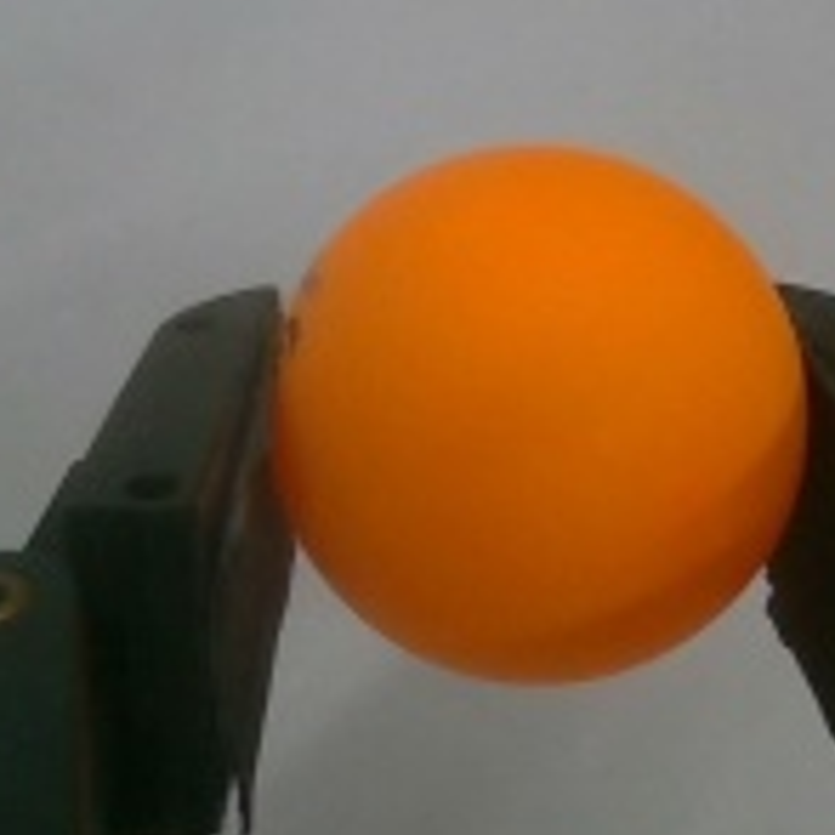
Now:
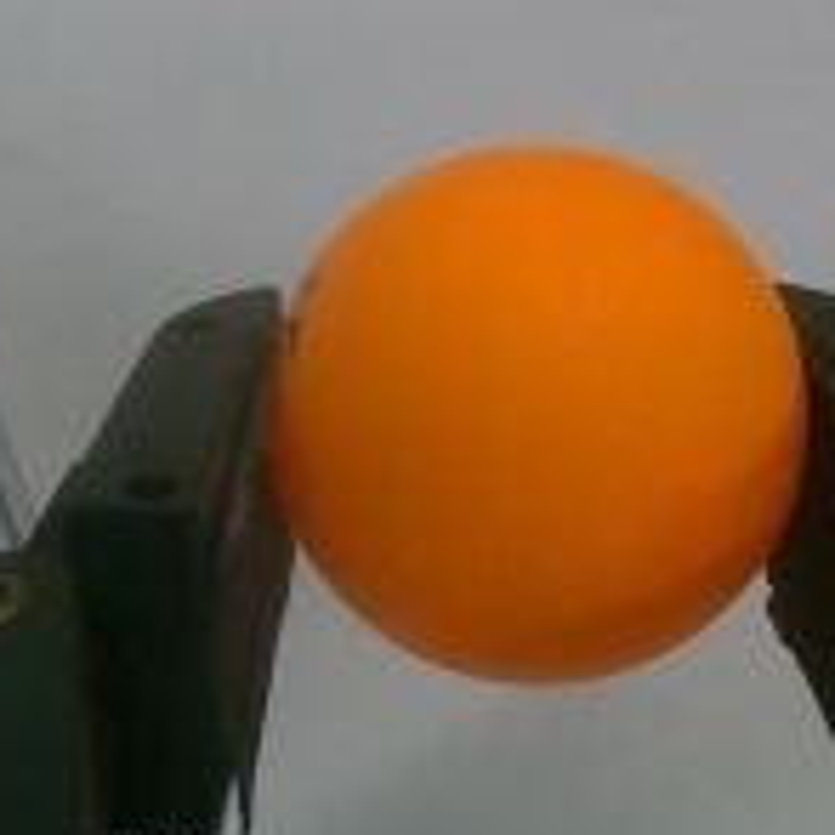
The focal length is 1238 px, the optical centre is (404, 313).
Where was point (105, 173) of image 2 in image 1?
out of view
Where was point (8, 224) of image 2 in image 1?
out of view
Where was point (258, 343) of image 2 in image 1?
on the gripper
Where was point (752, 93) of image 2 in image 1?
out of view
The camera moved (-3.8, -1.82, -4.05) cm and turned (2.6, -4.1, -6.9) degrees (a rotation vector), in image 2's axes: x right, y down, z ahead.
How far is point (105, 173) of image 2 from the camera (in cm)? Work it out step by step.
Same point in image 1: out of view, so can't triangulate
Depth by eye ≈ 24.4 cm
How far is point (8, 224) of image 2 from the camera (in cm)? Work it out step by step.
Same point in image 1: out of view, so can't triangulate
Depth by eye ≈ 23.2 cm
